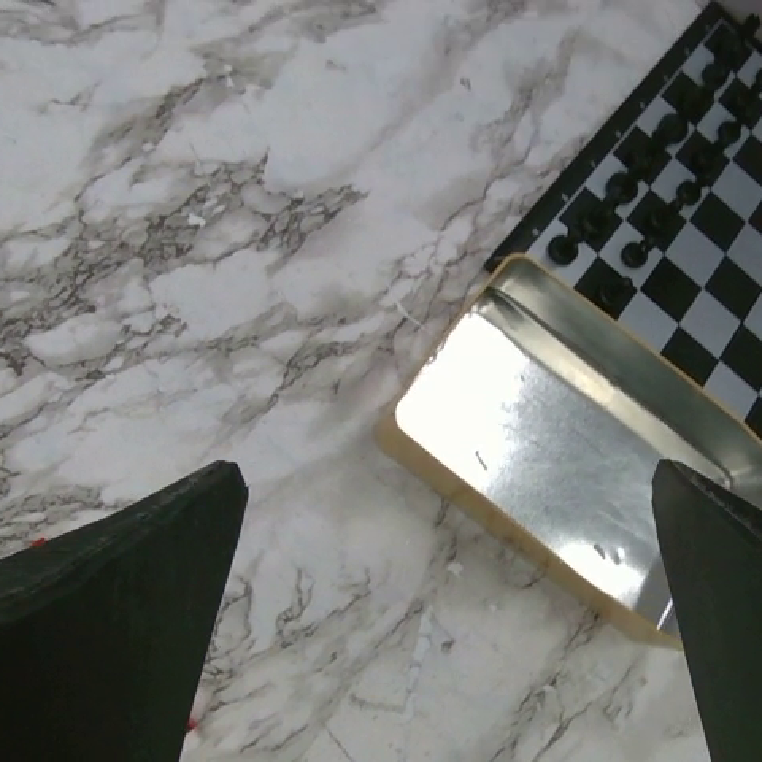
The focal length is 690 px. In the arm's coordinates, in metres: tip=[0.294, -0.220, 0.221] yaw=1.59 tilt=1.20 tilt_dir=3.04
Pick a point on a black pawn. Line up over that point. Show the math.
Black pawn: at (634, 253)
Going straight down, the gripper lands at: (339, 552)
Gap right in the picture ~ 0.158 m
Gap up in the picture ~ 0.172 m
Picture right, in the arm's axes = (cos(yaw), sin(yaw)) = (cos(1.59), sin(1.59)) = (-0.019, 1.000)
Picture up, in the arm's axes = (-sin(yaw), cos(yaw)) = (-1.000, -0.019)
Move = gap right * picture right + gap up * picture up = 0.158 * (-0.019, 1.000) + 0.172 * (-1.000, -0.019) = (-0.175, 0.155) m
Goal = tip + move = (0.294, -0.220) + (-0.175, 0.155) = (0.119, -0.065) m
Length of the move = sqrt((-0.175)**2 + 0.155**2) = 0.234 m
Lined up before moving (within 0.02 m)? 0.234 >= 0.02, so no
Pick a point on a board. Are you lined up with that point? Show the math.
Board: at (727, 221)
Going straight down, the gripper lands at: (339, 552)
Gap right in the picture ~ 0.229 m
Gap up in the picture ~ 0.208 m
Picture right, in the arm's axes = (cos(yaw), sin(yaw)) = (cos(1.59), sin(1.59)) = (-0.019, 1.000)
Picture up, in the arm's axes = (-sin(yaw), cos(yaw)) = (-1.000, -0.019)
Move = gap right * picture right + gap up * picture up = 0.229 * (-0.019, 1.000) + 0.208 * (-1.000, -0.019) = (-0.212, 0.225) m
Goal = tip + move = (0.294, -0.220) + (-0.212, 0.225) = (0.082, 0.005) m
Length of the move = sqrt((-0.212)**2 + 0.225**2) = 0.309 m
Lined up (within 0.02 m)? 0.309 >= 0.02, so no
